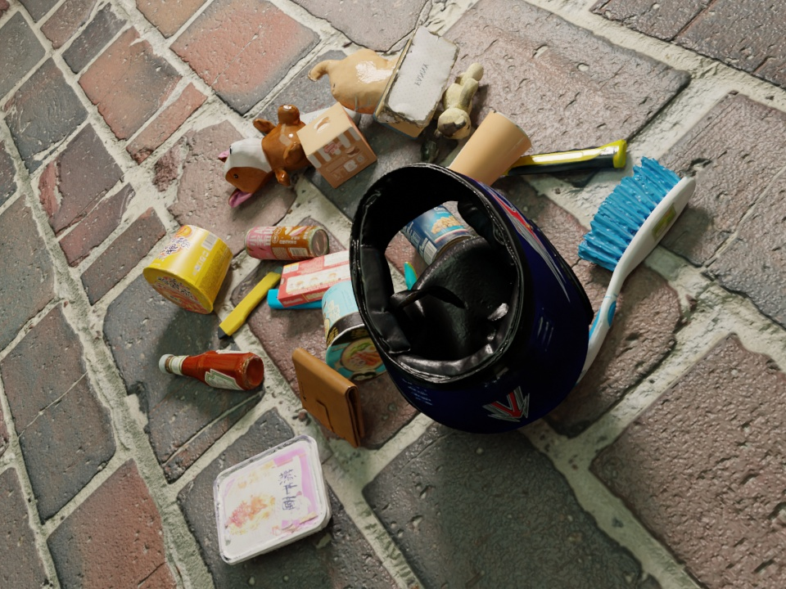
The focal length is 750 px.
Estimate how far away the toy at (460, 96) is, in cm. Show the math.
Opposite edges: (473, 63), (458, 140)
True size ≈ 12.6 cm
Size in the image = √((473 − 458)² + (140 − 63)²) = 78 px
Depth = focal length × true size ÷ size in the image = 750 × 12.6 ÷ 78 = 121.2 cm
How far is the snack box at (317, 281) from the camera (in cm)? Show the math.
Opposite edges: (278, 288), (349, 270)
True size ≈ 11.8 cm
Size in the image = √((349 − 278)² + (288 − 270)²) = 73 px
Depth = focal length × true size ÷ size in the image = 750 × 11.8 ÷ 73 = 121.2 cm
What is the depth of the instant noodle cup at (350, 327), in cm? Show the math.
Opposite edges: (329, 287), (366, 379)
True size ≈ 14.4 cm
Size in the image = √((366 − 329)² + (379 − 287)²) = 99 px
Depth = focal length × true size ÷ size in the image = 750 × 14.4 ÷ 99 = 109.1 cm
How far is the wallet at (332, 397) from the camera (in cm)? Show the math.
Opposite edges: (295, 349), (360, 445)
True size ≈ 16.3 cm
Size in the image = √((360 − 295)² + (445 − 349)²) = 116 px
Depth = focal length × true size ÷ size in the image = 750 × 16.3 ÷ 116 = 105.4 cm
